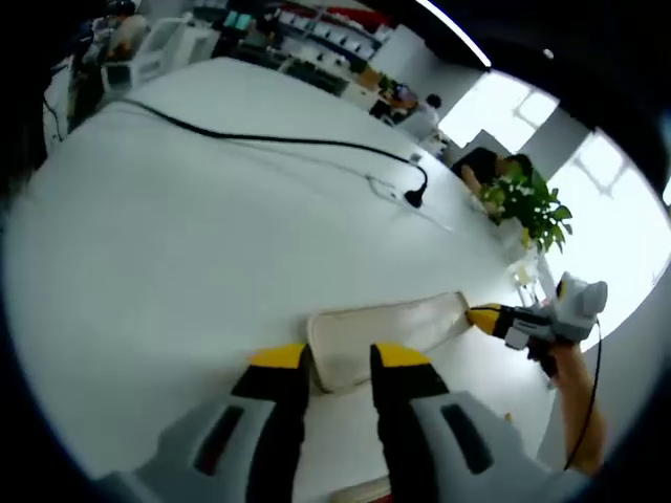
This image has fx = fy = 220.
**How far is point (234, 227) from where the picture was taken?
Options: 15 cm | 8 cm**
15 cm

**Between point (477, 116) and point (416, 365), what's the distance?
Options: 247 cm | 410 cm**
410 cm

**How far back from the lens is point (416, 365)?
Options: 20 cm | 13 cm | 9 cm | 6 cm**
9 cm

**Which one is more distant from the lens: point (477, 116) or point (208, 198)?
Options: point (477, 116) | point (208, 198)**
point (477, 116)

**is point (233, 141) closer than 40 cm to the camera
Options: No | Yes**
Yes

